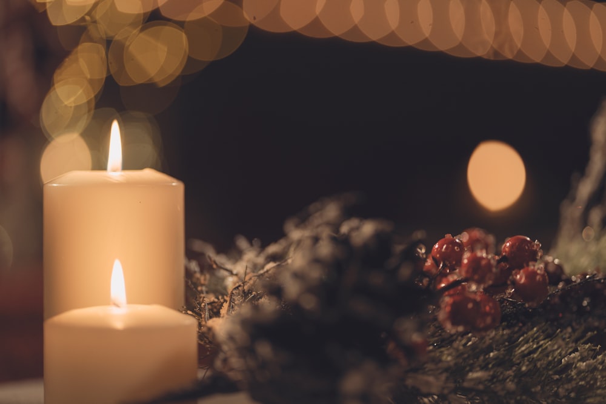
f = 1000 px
Query: Can I get the width of the red berry seen at (521, 251) (cm)?
Result: about 1.8 cm
Query: Does the candle seen at (113, 234) have a width larger than 3.4 cm?
Result: yep
Query: Determine whether the berry cluster seen at (486, 277) is narrower than 8 cm.
Result: yep
Query: Length of the candle flame seen at (114, 149) (cm)?
Result: about 2.7 cm
Query: Width across the candle flame seen at (114, 149), please. In cm, please.
Result: about 0.6 cm
